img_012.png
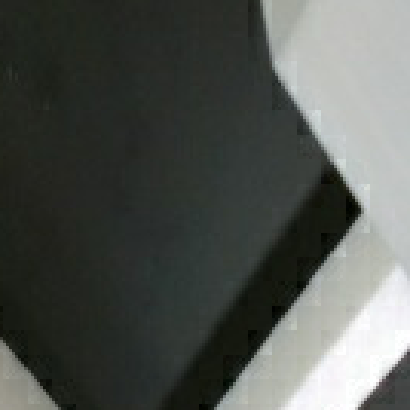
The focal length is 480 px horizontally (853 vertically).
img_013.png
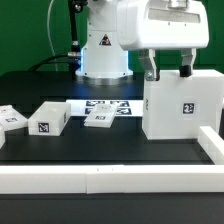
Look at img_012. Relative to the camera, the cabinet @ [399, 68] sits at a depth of 6.1 cm.
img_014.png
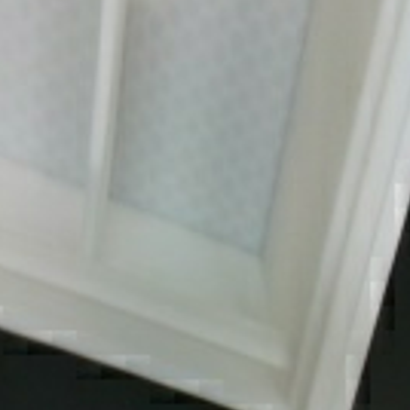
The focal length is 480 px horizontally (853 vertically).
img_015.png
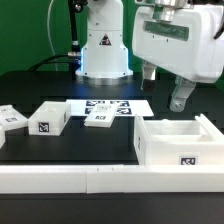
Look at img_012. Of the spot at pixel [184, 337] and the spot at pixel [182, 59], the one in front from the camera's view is the spot at pixel [182, 59].
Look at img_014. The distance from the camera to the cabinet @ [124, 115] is 17.5 cm.
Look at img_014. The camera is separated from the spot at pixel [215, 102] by 17.6 cm.
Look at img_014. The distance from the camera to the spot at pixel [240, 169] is 18.2 cm.
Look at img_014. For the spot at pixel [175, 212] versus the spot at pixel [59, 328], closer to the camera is the spot at pixel [59, 328].
